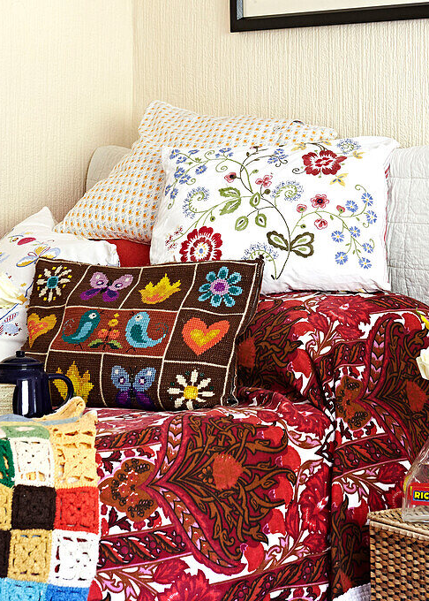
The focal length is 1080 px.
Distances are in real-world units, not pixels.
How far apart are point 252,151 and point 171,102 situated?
3.02ft

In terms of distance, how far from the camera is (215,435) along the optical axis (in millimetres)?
1962

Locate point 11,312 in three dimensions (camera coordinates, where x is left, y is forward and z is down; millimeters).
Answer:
(458, 2460, 26)

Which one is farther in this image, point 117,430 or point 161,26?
point 161,26

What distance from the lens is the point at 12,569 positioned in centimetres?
166

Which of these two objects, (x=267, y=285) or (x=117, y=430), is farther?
(x=267, y=285)

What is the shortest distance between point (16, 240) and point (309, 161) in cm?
77

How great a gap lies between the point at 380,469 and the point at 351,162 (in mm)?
731

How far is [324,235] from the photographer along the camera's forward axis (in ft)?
7.80

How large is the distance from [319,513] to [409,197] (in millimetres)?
807

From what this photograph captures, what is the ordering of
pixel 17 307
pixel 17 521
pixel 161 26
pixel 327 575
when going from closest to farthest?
1. pixel 17 521
2. pixel 327 575
3. pixel 17 307
4. pixel 161 26

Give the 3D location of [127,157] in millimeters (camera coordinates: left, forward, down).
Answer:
(240, 2966, -393)

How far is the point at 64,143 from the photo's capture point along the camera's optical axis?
11.3 ft

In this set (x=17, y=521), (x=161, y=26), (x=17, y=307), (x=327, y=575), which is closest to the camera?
(x=17, y=521)

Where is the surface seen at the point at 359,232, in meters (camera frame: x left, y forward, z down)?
(-0.32, 2.40, -0.15)

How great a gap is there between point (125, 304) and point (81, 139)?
1.37 meters

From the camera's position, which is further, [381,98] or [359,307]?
[381,98]

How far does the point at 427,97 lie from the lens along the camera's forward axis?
263 cm

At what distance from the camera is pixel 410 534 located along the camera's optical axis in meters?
1.91

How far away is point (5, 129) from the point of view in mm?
3310

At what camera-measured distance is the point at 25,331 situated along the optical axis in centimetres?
245

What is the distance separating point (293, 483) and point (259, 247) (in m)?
0.59

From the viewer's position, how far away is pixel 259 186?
2.45 m
